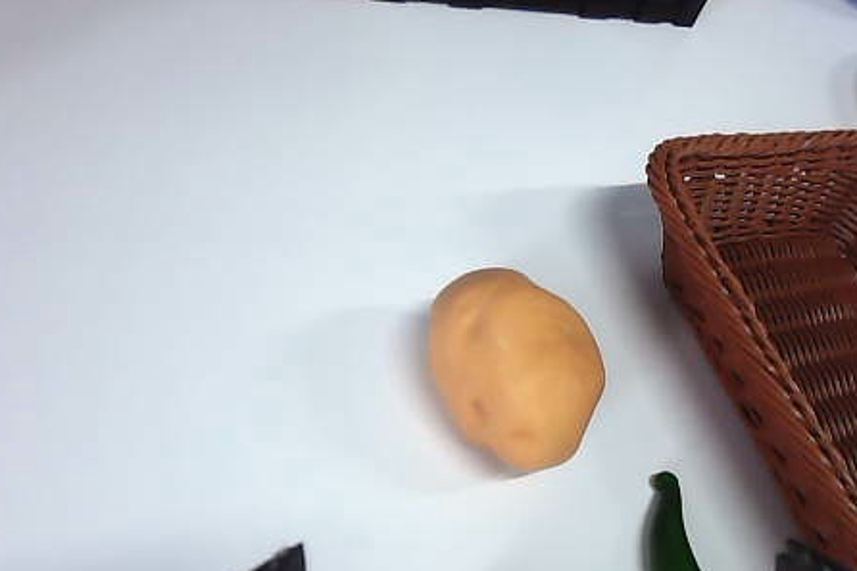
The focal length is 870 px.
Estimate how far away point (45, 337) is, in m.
0.338
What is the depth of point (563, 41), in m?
0.559
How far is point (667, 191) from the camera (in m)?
0.412
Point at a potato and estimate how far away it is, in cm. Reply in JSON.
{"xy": [517, 368], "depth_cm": 32.7}
